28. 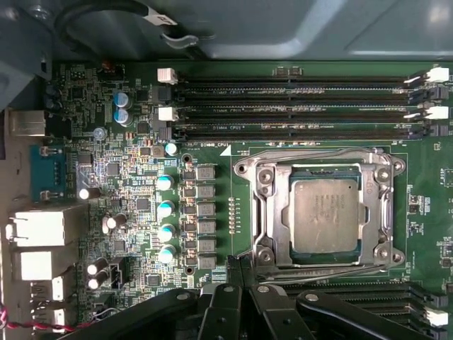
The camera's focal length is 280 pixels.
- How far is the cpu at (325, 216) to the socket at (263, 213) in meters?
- 0.036 meters
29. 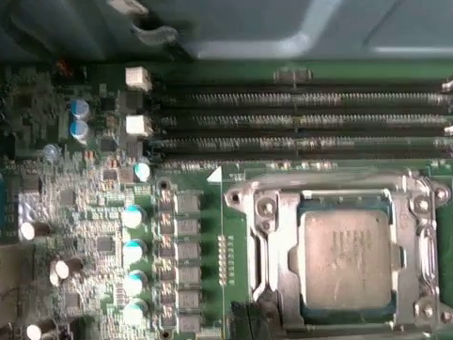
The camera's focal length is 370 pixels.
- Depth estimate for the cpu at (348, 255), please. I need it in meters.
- 0.160 meters
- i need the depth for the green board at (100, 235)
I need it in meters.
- 0.166 meters
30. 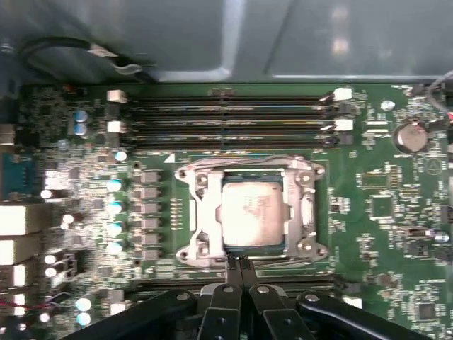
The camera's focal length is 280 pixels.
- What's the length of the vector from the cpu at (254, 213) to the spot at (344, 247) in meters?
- 0.070 meters
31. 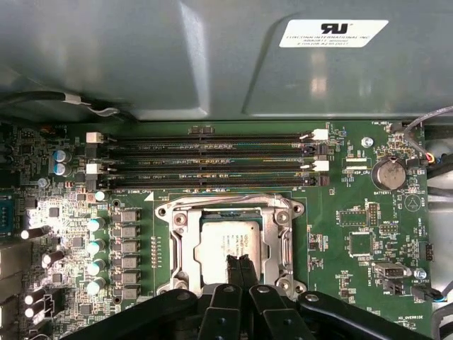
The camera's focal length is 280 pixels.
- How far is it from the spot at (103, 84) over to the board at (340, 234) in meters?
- 0.180 meters
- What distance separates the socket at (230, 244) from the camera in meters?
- 0.191 meters
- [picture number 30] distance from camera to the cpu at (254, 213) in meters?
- 0.189 meters
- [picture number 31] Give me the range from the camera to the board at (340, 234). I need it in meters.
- 0.201 meters
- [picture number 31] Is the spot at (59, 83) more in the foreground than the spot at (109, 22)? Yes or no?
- no
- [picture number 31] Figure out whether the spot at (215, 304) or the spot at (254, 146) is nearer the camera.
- the spot at (215, 304)
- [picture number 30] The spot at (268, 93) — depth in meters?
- 0.200 meters
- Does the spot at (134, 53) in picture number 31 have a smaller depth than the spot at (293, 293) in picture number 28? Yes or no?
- yes
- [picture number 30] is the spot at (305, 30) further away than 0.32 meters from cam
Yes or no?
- no
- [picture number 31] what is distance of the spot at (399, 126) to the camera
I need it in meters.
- 0.198 meters
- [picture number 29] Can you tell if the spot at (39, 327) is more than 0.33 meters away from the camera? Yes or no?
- no
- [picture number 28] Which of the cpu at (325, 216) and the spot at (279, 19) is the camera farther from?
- the cpu at (325, 216)
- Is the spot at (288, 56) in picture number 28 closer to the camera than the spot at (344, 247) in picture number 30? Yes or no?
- yes
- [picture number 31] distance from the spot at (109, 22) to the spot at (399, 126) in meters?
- 0.196 meters
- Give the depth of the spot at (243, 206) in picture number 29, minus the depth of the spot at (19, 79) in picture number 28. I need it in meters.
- 0.057 meters
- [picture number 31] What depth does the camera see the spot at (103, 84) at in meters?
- 0.144 meters
